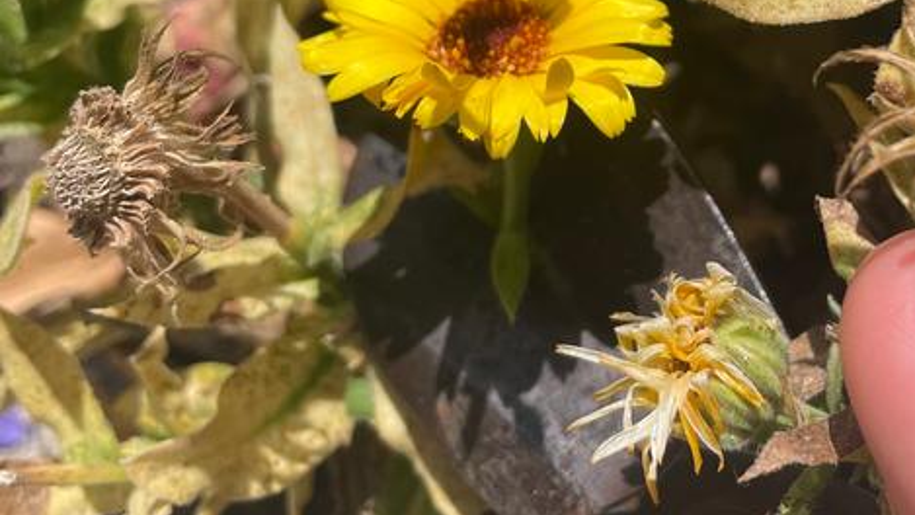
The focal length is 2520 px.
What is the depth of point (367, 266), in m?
0.336
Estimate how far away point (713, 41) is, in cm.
35.1
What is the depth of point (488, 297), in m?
0.330
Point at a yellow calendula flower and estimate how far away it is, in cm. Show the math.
Location: (492, 32)
Opposite edges: (301, 47), (668, 28)
Size in the image = sqrt((668 - 301)^2 + (47 - 28)^2) = 367 px
Real size ≈ 4.5 cm
Depth = focal length * real size / size in the image = 2520 * 4.5 / 367 = 30.9 cm
